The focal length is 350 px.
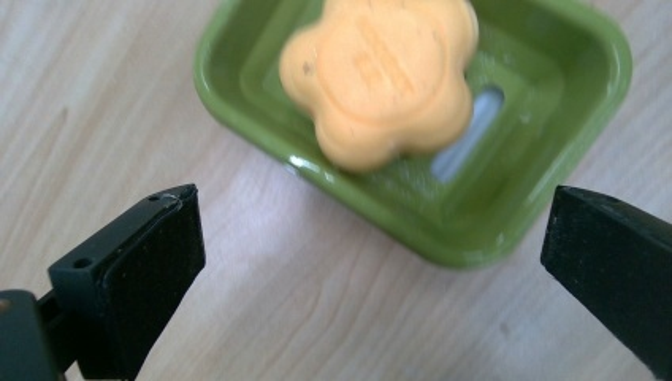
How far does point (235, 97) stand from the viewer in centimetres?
12.1

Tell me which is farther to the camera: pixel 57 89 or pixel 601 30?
pixel 57 89

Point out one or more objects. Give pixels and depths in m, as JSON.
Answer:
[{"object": "orange flower-shaped soap", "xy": [381, 75], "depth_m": 0.100}, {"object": "green dish", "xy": [444, 238], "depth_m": 0.116}]

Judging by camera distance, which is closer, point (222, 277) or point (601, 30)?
point (601, 30)

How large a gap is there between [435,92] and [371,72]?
0.76 inches

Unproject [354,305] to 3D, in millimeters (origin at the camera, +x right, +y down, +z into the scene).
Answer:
(8, 51, 153)

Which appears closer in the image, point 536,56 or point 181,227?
point 181,227

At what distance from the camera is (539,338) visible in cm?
14.4

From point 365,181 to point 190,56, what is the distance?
0.102 meters

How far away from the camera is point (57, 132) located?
0.546 feet

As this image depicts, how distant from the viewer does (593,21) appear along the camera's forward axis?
4.08 inches

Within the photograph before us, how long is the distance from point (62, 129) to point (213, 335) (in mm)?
124

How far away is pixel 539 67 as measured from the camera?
0.121 metres

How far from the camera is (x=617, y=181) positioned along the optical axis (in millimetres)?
136

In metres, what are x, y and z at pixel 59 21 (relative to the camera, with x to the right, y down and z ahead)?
(-0.133, -0.081, 0.164)

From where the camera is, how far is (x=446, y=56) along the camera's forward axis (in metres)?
0.099

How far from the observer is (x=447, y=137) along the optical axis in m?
0.102

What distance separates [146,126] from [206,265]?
7.1 centimetres
